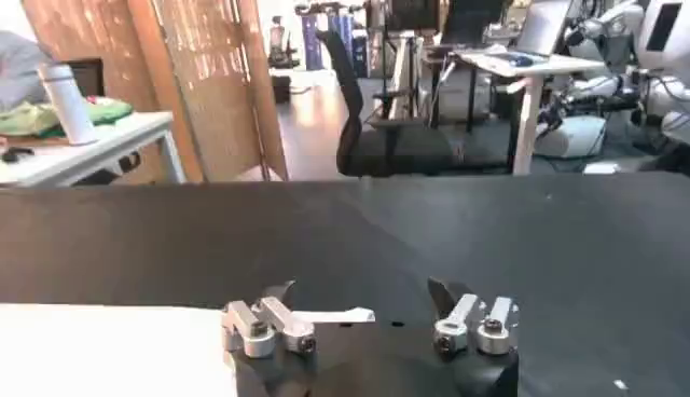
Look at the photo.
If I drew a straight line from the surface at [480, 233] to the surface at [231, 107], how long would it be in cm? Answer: roughly 229 centimeters
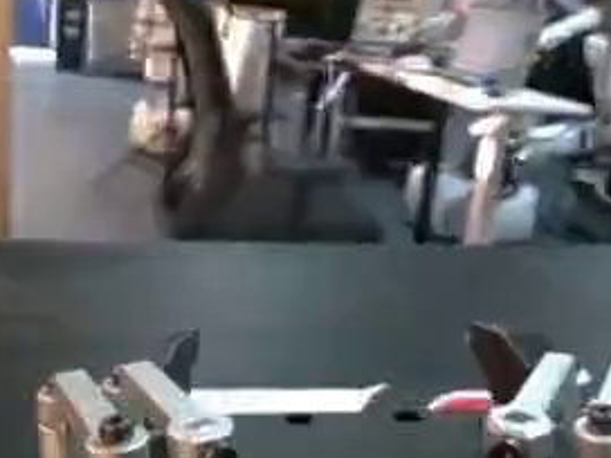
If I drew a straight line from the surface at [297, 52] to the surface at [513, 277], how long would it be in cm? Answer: roughly 214 centimeters
